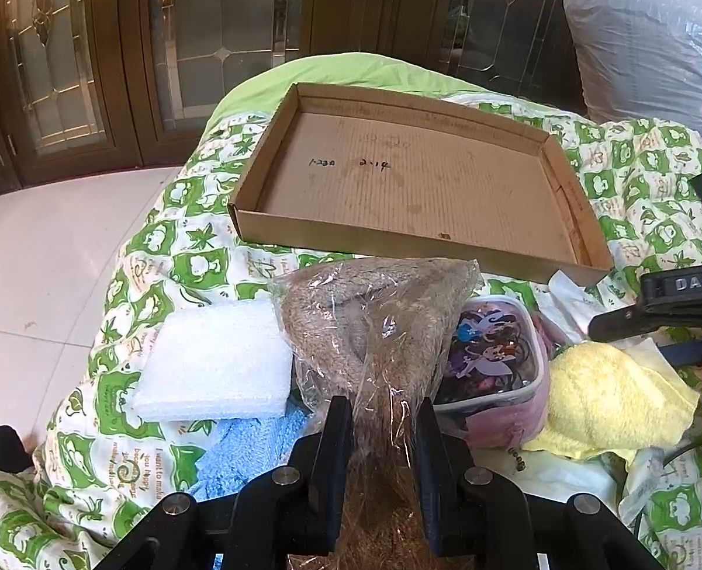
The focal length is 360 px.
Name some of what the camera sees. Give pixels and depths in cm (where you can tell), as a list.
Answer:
- blue towel (249, 450): 13.8 cm
- yellow towel (611, 403): 14.1 cm
- white foam block (214, 365): 15.1 cm
- empty shallow cardboard tray (570, 222): 30.5 cm
- large plastic sack (670, 70)

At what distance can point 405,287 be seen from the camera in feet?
0.483

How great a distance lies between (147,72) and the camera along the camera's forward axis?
0.934 m

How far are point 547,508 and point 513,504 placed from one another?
11 mm

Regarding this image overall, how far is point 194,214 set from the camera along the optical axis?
0.883 feet

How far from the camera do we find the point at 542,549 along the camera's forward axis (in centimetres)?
5.3

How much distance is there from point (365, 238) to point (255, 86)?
35.1cm

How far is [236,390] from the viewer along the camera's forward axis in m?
0.140

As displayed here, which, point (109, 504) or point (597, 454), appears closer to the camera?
point (109, 504)

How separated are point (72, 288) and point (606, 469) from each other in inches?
45.33

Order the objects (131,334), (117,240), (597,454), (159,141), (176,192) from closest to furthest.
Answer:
(597,454) → (131,334) → (176,192) → (117,240) → (159,141)

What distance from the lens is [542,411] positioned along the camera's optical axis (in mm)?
142

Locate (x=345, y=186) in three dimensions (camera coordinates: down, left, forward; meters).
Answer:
(-0.084, 0.005, 0.301)

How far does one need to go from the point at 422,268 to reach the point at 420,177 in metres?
0.189

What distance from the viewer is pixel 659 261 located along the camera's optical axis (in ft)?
0.842

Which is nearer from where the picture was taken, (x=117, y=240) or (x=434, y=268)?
(x=434, y=268)

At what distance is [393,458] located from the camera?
0.340ft

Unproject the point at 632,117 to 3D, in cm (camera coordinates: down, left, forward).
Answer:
(-30.0, -45.5, 41.7)
